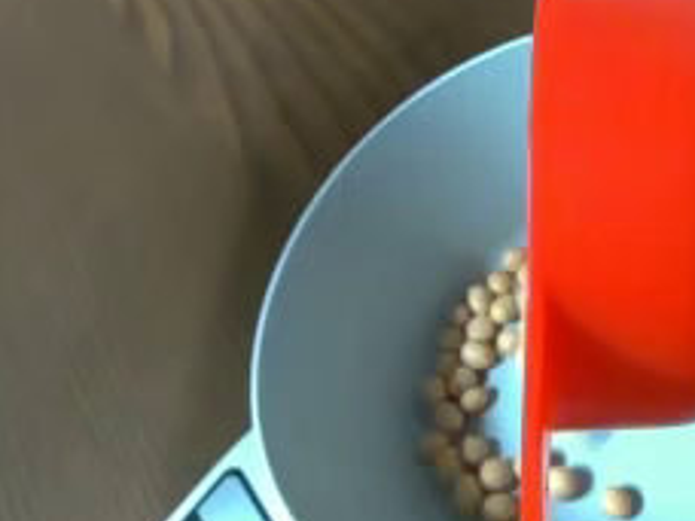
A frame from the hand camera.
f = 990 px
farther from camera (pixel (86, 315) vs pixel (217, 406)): pixel (86, 315)
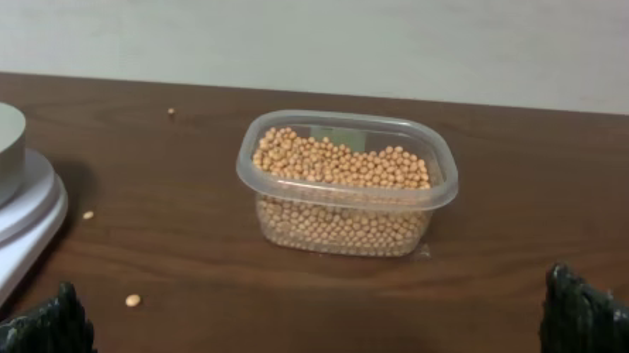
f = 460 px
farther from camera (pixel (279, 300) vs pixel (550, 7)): pixel (550, 7)
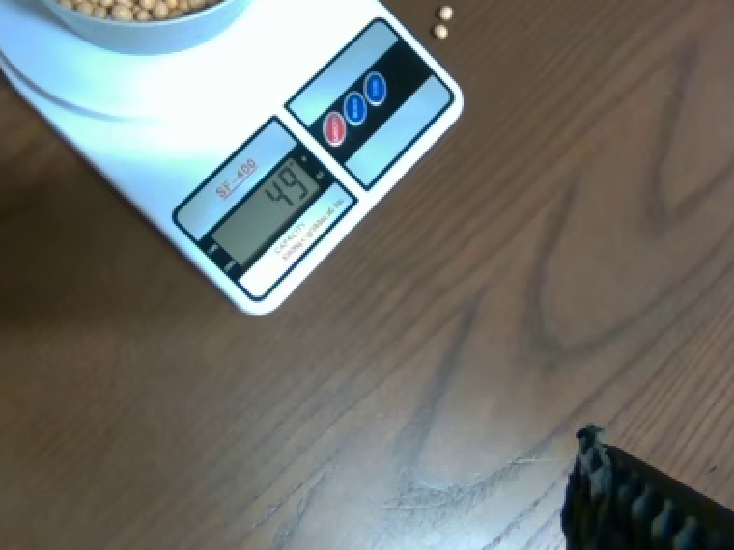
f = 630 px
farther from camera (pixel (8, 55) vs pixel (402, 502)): pixel (402, 502)
